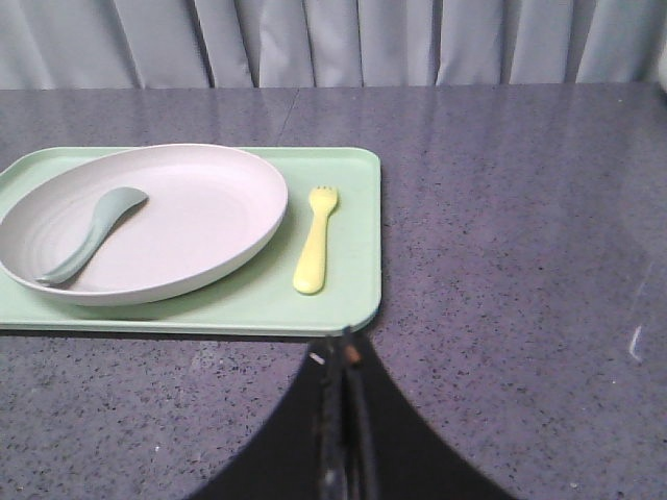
**Question:** How far from the point at (x=379, y=109) is the point at (x=138, y=371) (mm)?
**Answer:** 454 millimeters

**Question:** How far into the scene is the point at (x=379, y=109), counting from the camera (mm)?
**Answer:** 654 millimeters

**Question:** More than 1000 millimeters between the camera and the point at (x=490, y=32)? Answer yes or no.
**Answer:** No

**Question:** For this image, determine the depth of the point at (x=656, y=390). In mm, please.
**Answer:** 292 millimeters

**Question:** What is the distance between the point at (x=656, y=390) and the point at (x=442, y=420), measured point to point (mm)?
**Answer:** 124 millimeters

